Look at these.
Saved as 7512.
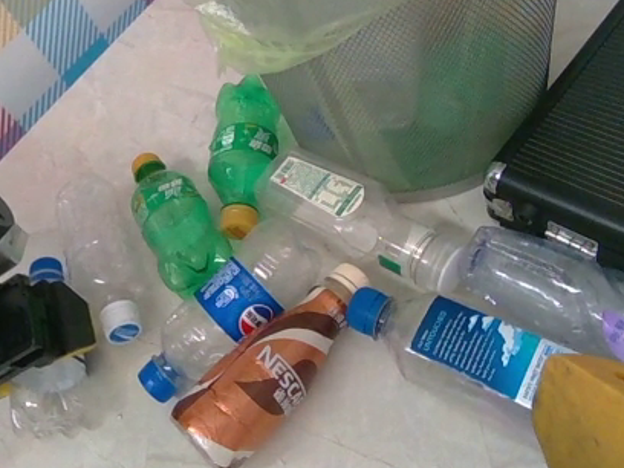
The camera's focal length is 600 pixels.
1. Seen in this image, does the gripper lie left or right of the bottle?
Right
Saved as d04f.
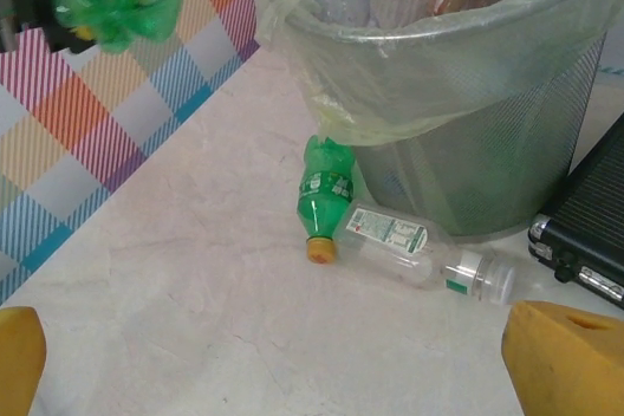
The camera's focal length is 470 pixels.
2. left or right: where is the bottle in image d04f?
Right
